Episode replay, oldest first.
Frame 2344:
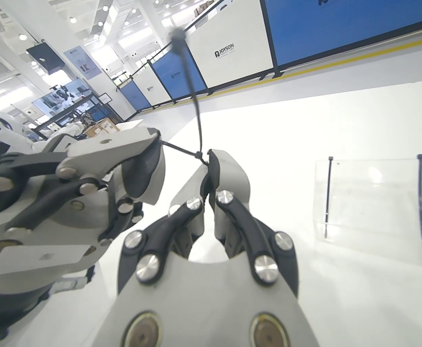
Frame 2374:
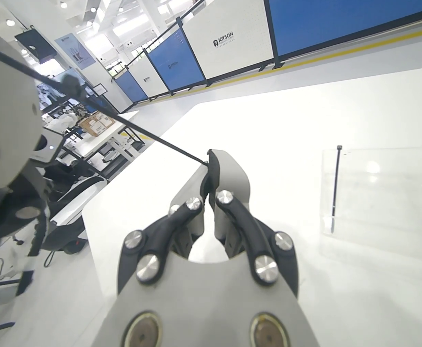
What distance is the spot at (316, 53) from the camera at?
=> 1.6 m
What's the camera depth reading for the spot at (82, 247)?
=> 1.5 m
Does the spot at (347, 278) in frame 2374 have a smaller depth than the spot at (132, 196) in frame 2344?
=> Nope
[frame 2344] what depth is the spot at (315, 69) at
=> 1.6 m
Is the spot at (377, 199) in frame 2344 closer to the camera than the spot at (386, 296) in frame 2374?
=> Nope
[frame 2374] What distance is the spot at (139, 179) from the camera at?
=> 0.5 m
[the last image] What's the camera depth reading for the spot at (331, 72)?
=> 1.3 m
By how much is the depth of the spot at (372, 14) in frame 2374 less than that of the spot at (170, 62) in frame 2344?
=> 1.4 m
